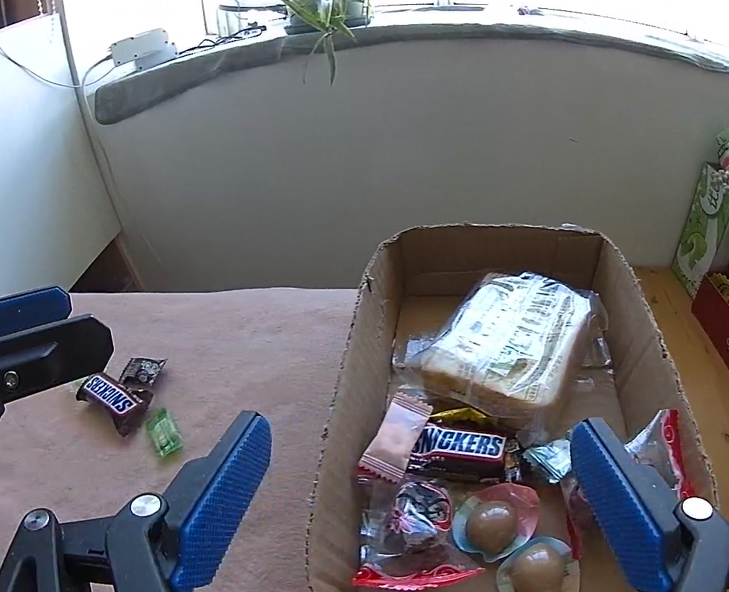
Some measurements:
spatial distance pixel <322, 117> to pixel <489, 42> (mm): 285
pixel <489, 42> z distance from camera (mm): 526
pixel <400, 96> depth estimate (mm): 600
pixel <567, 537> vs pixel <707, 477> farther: pixel <567, 537>
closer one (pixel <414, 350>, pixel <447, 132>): pixel <414, 350>
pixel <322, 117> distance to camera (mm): 637
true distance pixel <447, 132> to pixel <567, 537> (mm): 593
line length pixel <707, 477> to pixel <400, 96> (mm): 617
